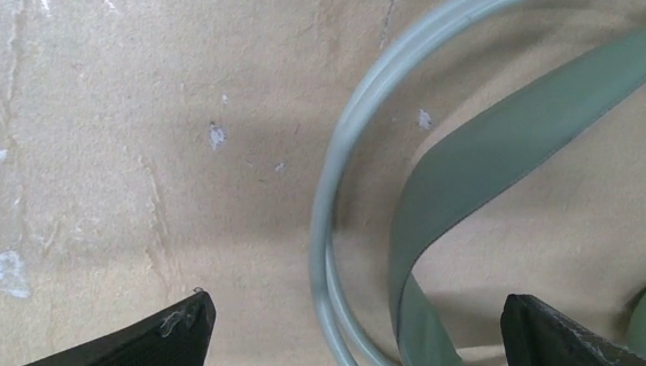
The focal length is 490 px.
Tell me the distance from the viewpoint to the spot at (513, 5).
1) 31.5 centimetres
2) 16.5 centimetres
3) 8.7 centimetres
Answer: 2) 16.5 centimetres
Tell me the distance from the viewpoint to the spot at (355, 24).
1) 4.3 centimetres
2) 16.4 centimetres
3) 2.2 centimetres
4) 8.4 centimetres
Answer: 2) 16.4 centimetres
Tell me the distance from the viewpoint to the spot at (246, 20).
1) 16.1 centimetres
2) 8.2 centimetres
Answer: 1) 16.1 centimetres
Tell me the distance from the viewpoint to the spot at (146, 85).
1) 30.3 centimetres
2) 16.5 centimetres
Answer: 2) 16.5 centimetres
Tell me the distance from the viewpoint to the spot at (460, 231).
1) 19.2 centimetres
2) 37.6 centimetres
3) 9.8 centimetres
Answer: 1) 19.2 centimetres
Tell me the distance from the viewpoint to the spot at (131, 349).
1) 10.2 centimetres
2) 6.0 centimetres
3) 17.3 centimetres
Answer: 1) 10.2 centimetres
